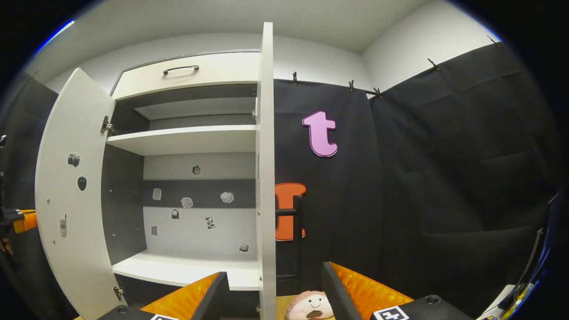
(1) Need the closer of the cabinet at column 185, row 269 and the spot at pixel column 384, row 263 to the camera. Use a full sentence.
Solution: In this photo, of the cabinet at column 185, row 269 and the spot at pixel column 384, row 263, the one closer to the camera is the cabinet at column 185, row 269.
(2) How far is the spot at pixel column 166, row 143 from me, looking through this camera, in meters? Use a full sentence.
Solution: The spot at pixel column 166, row 143 appears at a camera distance of 0.541 m.
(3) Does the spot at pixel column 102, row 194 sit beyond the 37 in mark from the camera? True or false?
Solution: false
